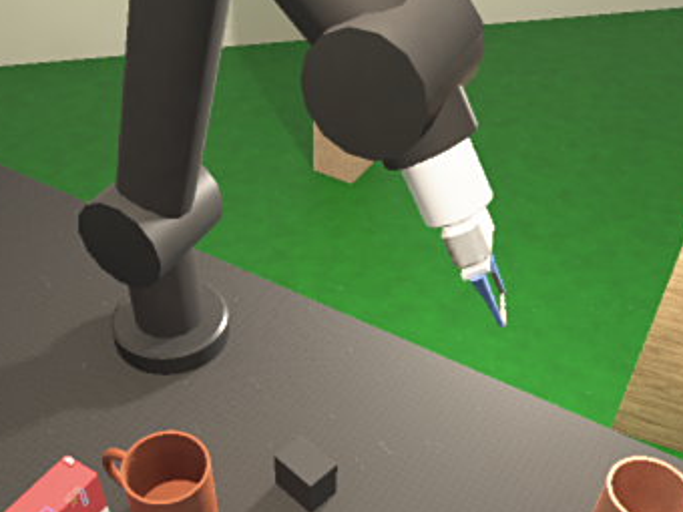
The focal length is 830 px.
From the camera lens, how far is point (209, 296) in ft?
3.283

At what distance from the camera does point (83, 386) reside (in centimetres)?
93.1

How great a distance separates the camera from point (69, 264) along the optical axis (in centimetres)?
109.5

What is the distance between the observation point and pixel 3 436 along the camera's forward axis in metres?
0.874

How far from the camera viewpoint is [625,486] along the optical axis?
774mm

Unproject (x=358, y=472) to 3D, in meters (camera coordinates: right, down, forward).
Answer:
(0.018, 0.226, 0.848)

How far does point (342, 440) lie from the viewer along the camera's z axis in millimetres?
880

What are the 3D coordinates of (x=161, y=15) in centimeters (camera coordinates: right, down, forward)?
(-14.2, -18.9, 66.7)

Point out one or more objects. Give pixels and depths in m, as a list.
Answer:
- block (306, 474): 0.787 m

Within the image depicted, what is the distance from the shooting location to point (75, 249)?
1.118 metres

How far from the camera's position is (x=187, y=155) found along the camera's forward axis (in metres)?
0.782
